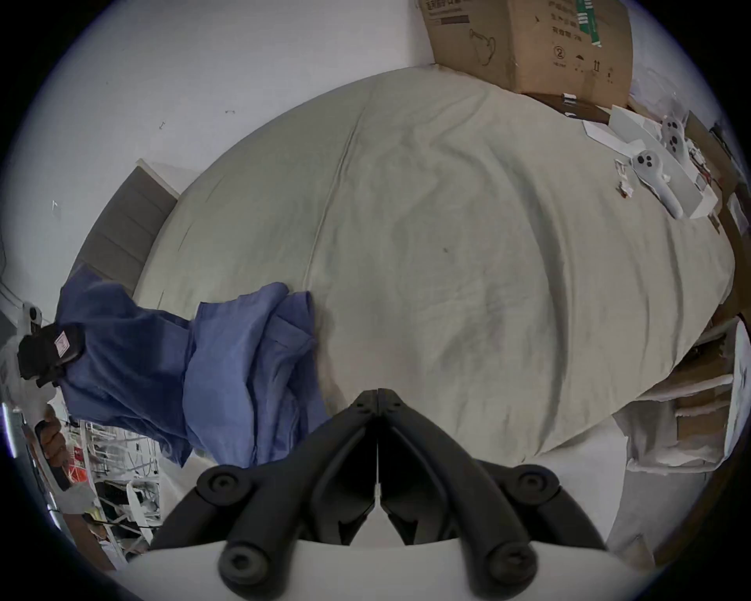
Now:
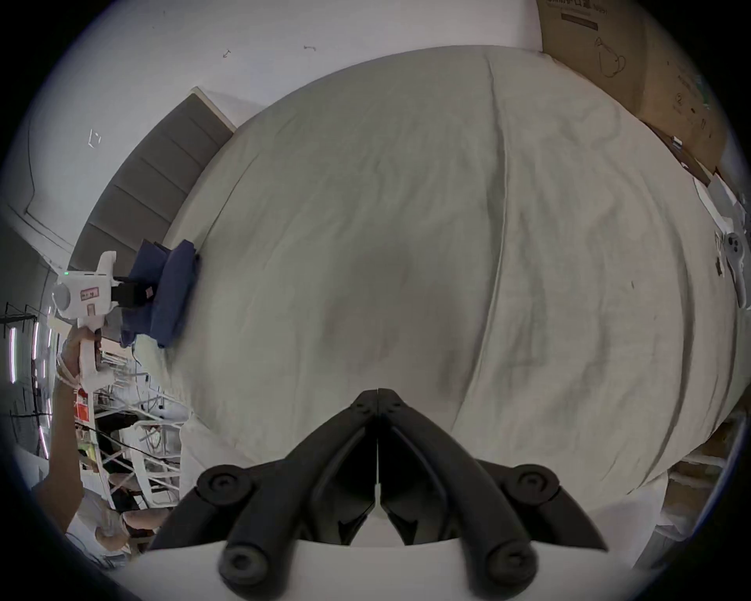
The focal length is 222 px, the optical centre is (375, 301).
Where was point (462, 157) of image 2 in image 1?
[307, 199]
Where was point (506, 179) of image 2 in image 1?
[331, 207]
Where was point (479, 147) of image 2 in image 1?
[321, 186]
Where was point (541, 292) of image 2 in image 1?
[340, 285]
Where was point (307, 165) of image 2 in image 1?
[219, 230]
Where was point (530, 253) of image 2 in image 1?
[336, 259]
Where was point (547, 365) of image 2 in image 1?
[345, 338]
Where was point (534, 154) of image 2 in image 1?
[362, 175]
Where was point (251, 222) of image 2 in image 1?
[187, 281]
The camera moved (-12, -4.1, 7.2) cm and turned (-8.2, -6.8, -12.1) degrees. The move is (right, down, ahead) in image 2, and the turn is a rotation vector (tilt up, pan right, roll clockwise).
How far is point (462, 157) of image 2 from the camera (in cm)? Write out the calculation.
Match in image 1: (307, 199)
Lens distortion: too large to triangulate
Depth ≈ 19.3 cm
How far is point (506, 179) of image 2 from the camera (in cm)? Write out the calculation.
Match in image 1: (331, 207)
Lens distortion: too large to triangulate
Depth ≈ 16.8 cm
